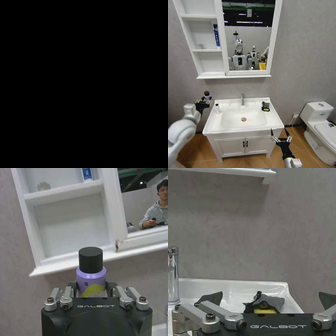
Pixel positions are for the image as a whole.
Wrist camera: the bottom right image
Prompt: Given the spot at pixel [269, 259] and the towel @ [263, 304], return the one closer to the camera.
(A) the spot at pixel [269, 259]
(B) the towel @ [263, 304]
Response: B

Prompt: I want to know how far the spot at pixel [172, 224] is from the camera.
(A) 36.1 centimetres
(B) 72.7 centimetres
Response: B

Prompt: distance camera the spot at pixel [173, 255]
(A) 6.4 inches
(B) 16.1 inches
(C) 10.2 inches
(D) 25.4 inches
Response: D

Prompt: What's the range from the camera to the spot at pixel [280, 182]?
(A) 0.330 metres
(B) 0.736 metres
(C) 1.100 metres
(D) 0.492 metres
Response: B

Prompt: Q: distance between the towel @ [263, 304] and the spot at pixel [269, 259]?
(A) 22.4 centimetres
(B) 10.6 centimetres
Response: A

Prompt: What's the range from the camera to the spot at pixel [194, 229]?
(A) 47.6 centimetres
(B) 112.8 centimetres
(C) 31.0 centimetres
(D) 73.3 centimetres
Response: D

